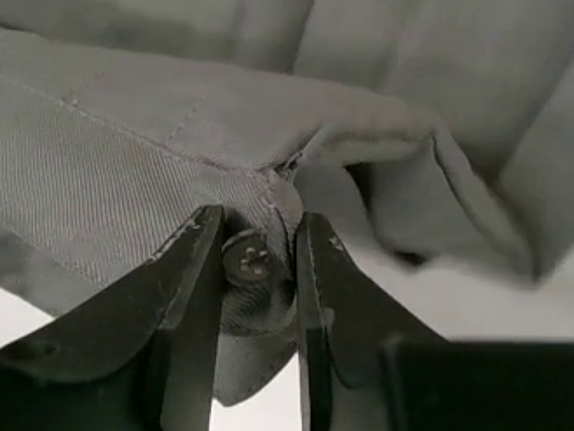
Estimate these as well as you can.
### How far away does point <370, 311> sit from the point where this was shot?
Its depth is about 3.5 inches.

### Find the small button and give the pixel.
<250, 257>

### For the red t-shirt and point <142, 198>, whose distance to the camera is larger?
No red t-shirt in view, so I can't say.

